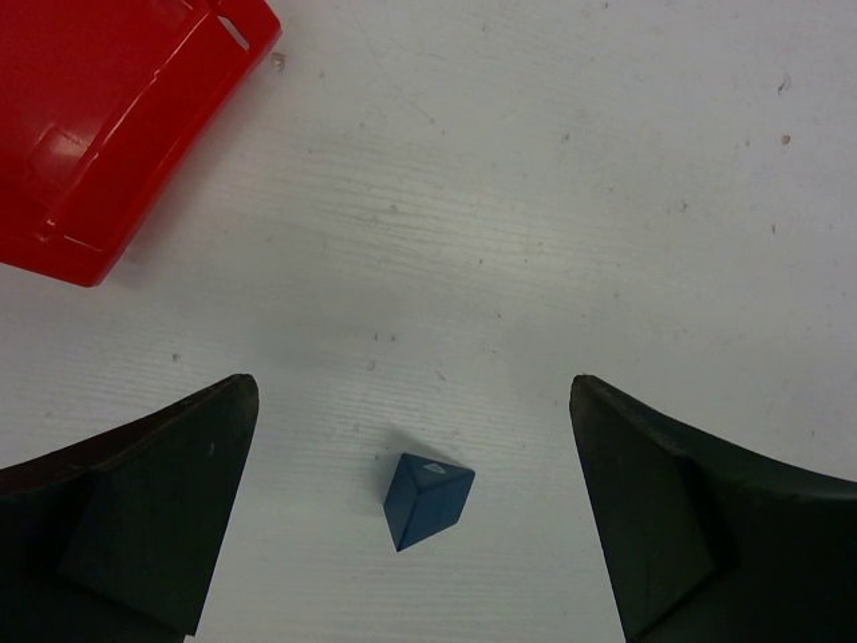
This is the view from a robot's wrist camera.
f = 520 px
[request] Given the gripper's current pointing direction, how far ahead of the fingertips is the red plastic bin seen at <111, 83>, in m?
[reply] 0.121 m
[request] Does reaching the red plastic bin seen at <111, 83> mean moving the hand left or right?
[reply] left
